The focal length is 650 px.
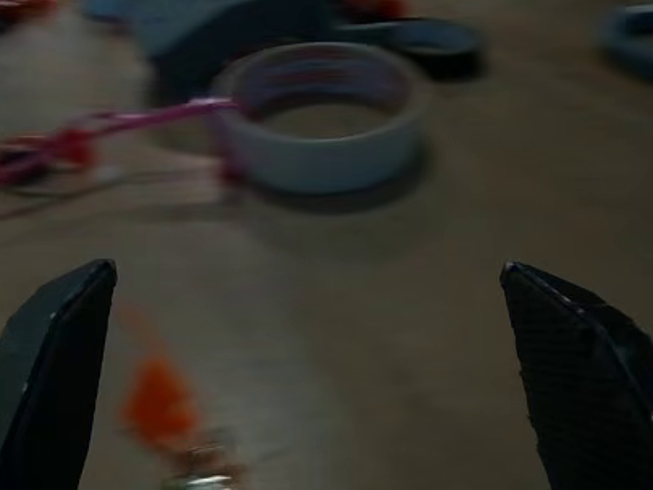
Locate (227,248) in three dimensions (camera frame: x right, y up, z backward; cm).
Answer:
(-3.3, -0.1, -21.2)

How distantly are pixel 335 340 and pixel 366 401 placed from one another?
0.071ft

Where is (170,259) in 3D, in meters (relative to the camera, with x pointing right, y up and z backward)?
(-0.052, -0.005, -0.209)

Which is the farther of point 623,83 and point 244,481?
point 623,83

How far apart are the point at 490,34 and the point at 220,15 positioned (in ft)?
0.474

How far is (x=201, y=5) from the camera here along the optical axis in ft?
0.899

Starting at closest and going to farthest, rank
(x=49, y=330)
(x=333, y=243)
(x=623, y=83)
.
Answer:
(x=49, y=330) → (x=333, y=243) → (x=623, y=83)

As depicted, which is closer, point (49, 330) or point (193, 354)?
point (49, 330)

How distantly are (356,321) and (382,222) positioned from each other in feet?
0.149

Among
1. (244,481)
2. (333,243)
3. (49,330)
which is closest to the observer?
(49,330)

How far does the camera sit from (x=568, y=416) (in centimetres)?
9.0

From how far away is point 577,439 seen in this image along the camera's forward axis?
3.43 inches

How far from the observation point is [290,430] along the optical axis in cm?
16.0

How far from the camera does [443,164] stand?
0.246 m

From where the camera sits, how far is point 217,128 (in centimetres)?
24.2

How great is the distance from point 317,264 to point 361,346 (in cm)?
3.6

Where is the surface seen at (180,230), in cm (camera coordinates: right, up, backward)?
(-5.1, 0.5, -22.0)

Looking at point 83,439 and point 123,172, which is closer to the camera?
point 83,439

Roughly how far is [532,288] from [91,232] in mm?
163

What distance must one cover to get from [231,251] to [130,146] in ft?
0.258

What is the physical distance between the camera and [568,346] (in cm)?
9.1

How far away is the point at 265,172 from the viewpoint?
0.234 metres

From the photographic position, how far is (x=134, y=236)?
0.216 meters
